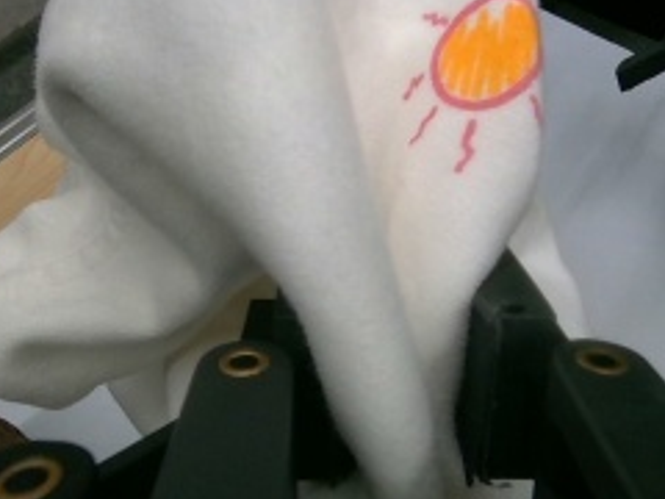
Q1. What is the depth value of the spot at pixel 441,392? Use a full sentence.
A1. From the lens, the spot at pixel 441,392 is about 3.4 inches away.

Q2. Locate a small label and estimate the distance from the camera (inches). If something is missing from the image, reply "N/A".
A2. N/A

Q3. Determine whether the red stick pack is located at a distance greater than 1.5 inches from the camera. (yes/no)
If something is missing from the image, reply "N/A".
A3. N/A

Q4. Where in the image can you see the orange sun? If something is missing from the image, reply "N/A".
A4. 489,51

Q5. Quick one: depth of the spot at pixel 306,345? Use a full sentence.
A5. From the lens, the spot at pixel 306,345 is about 3.1 inches away.

